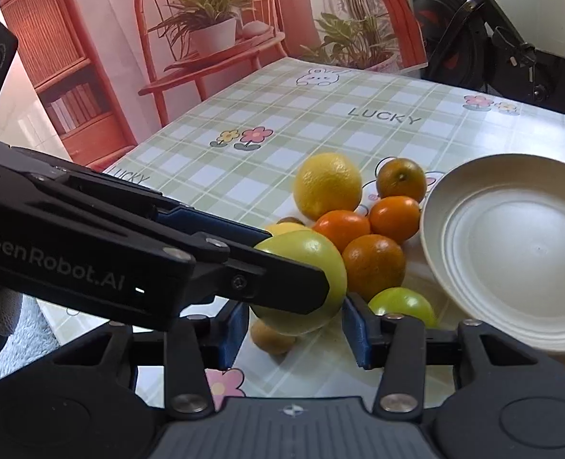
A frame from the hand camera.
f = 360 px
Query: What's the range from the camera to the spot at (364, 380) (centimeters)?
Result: 19 centimeters
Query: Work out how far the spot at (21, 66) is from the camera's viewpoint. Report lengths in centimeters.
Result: 67 centimeters
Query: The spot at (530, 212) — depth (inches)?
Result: 10 inches
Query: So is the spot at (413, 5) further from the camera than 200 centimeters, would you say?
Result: no
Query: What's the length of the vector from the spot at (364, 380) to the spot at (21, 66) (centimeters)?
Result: 101 centimeters
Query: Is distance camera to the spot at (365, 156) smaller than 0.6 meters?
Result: yes
